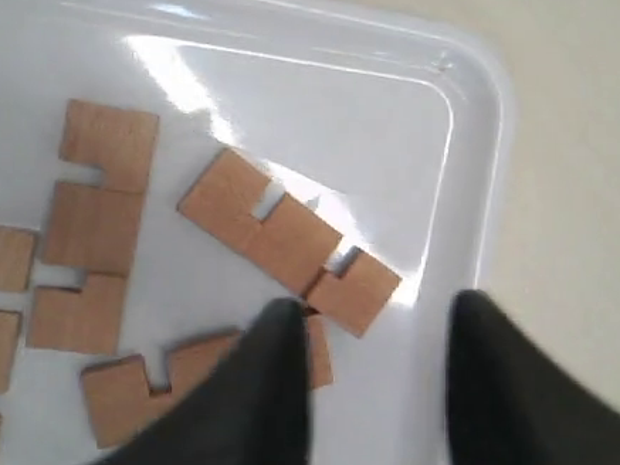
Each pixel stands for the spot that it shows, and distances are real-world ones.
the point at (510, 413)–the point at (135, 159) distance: 0.159 metres.
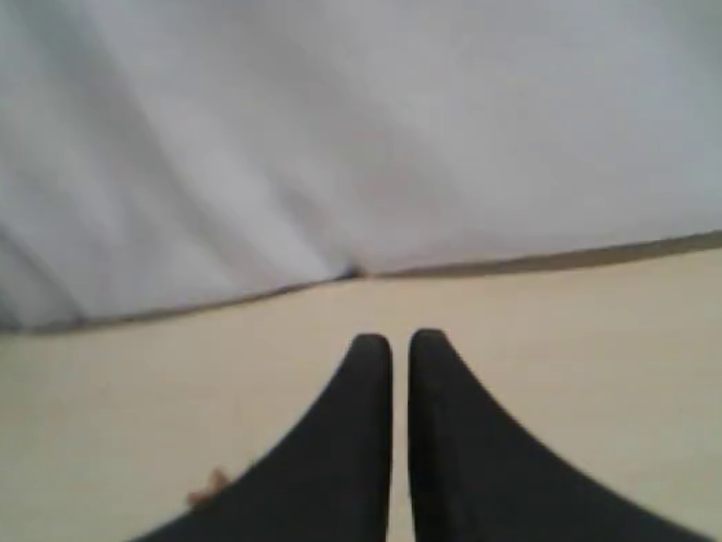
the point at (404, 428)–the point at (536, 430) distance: 0.103 metres.
